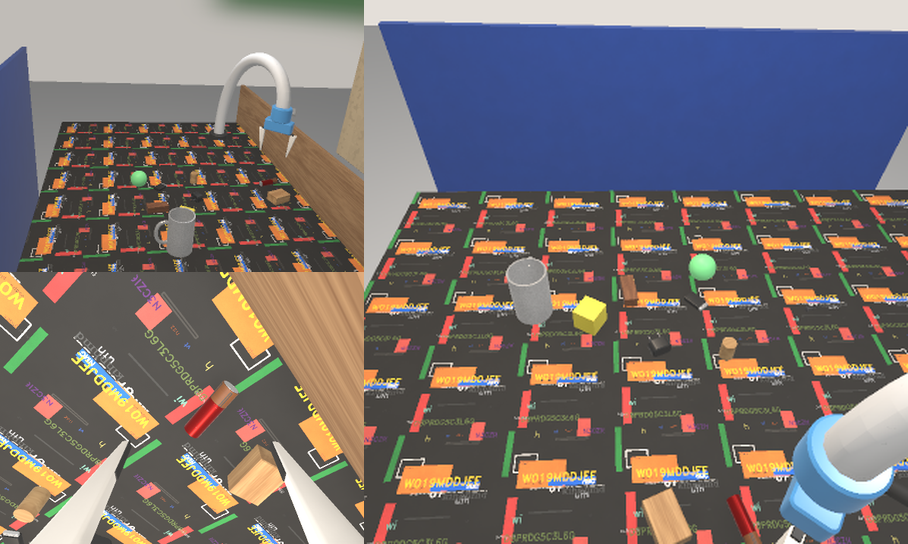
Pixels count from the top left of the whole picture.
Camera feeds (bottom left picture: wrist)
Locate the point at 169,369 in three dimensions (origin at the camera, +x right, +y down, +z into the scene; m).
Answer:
(-0.013, -0.040, 0.255)

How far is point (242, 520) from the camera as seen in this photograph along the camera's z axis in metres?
0.357

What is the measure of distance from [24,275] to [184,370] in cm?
16.5

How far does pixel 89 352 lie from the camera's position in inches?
10.04

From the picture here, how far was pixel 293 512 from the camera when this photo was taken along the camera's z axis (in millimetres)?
339

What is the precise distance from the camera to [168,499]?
13.71 inches

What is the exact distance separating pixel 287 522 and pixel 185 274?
0.356 meters

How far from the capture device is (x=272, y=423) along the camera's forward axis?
0.896 ft

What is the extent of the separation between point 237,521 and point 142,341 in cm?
29.1

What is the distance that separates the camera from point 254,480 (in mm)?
278

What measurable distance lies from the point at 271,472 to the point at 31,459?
1.005ft

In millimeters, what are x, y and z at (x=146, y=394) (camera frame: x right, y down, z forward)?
(-38, -15, 272)

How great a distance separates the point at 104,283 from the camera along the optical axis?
0.730ft

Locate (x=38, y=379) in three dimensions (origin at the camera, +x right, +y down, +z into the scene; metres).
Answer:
(-0.155, -0.031, 0.276)

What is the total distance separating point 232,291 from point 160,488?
261 millimetres

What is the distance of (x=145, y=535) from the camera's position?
391mm

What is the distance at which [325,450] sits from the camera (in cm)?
28.3
